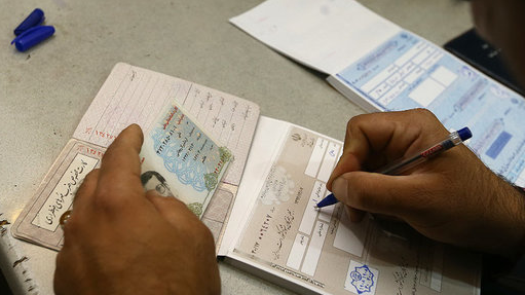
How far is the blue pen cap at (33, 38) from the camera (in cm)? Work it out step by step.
Edge pixels: (14, 48), (53, 26)
Real span ≈ 7.3 cm
Span in pixels = √((53 - 14)² + (48 - 26)²) = 45 px
Focal length ≈ 420 px
Depth = focal length × real span / span in pixels = 420 × 7.3 / 45 = 68.1 cm
